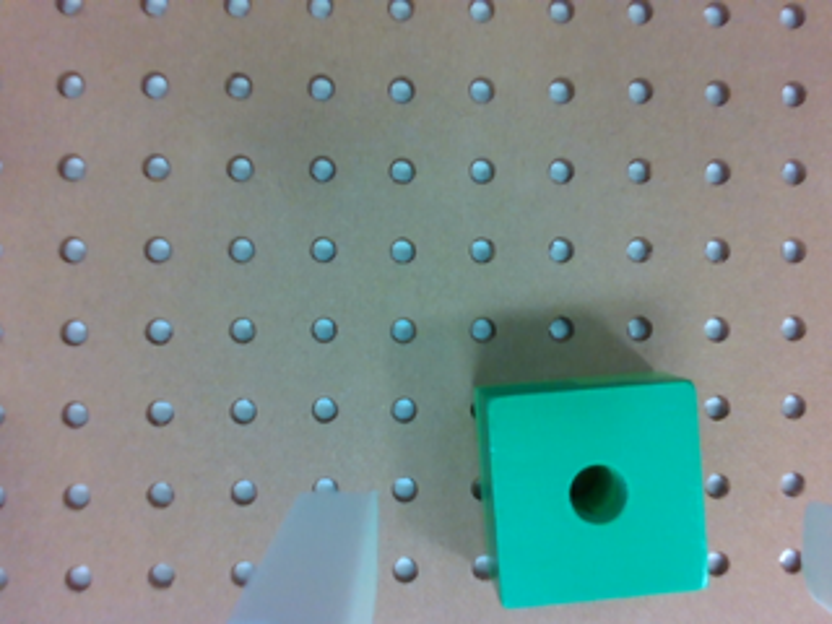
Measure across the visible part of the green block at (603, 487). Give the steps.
True span ~ 6.1 cm
Edges: (482, 499), (699, 479)
Span in pixels = sqrt((699 - 482)**2 + (499 - 479)**2) = 218 px
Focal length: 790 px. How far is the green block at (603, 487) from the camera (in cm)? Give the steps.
Depth = focal length * true span / span in pixels = 790 * 6.1 / 218 = 22.1 cm
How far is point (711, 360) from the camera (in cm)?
25.4
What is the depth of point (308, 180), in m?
0.245
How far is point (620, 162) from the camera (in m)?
0.250
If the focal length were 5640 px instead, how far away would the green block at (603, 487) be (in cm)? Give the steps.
Depth = focal length * true span / span in pixels = 5640 * 6.1 / 218 = 157.8 cm
